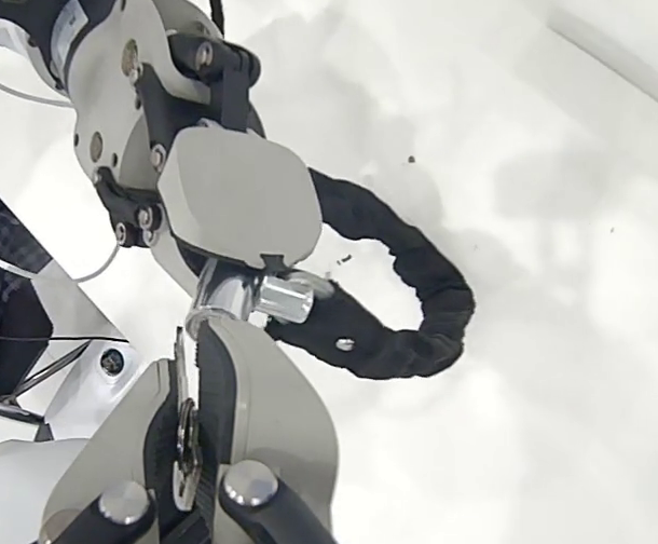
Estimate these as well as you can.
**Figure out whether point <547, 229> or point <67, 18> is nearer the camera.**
point <67, 18>

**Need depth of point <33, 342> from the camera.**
29.6 inches

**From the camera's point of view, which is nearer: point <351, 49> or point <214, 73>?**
point <214, 73>

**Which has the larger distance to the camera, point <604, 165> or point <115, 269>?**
point <115, 269>

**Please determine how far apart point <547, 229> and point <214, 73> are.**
11.0 inches

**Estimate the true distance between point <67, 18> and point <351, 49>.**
9.5 inches

